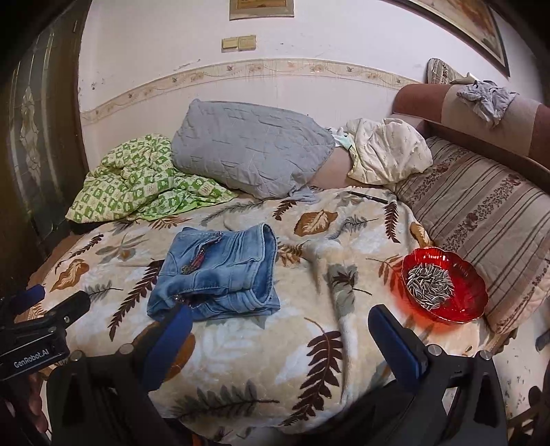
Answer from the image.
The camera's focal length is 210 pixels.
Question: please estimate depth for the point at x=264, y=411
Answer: Maybe 21.4 centimeters.

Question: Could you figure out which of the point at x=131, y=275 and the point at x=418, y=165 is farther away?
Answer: The more distant is the point at x=418, y=165.

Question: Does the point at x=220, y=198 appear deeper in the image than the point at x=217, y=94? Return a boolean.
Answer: False

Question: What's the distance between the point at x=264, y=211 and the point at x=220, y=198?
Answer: Approximately 18.9 centimeters.

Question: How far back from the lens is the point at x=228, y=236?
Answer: The point at x=228, y=236 sits about 40.1 centimeters away.

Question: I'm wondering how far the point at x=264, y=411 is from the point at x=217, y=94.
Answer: Around 116.9 centimeters, point to point.

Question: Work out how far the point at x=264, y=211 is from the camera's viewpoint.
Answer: It's 62.7 centimeters away.

